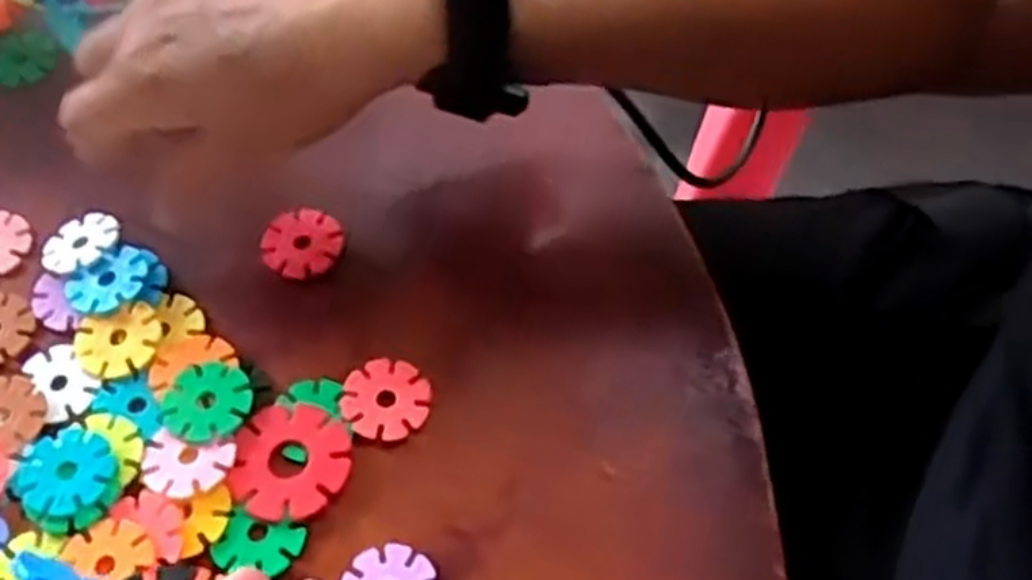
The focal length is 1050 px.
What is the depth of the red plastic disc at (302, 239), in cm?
42.4
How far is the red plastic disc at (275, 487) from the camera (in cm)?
36.8
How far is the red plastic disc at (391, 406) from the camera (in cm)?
38.1
